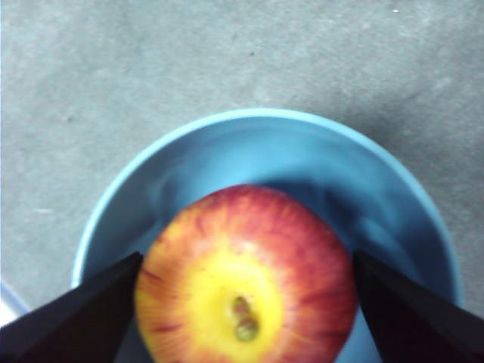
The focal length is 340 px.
Please find the distance between the bowl at (249, 144) and the gripper's fingertips. [mm] Roughly is fine. Number only.
44
Give the distance from the end effector fingertips to the apple at (246, 276). [mm] Roughly is fine. Number only.
26
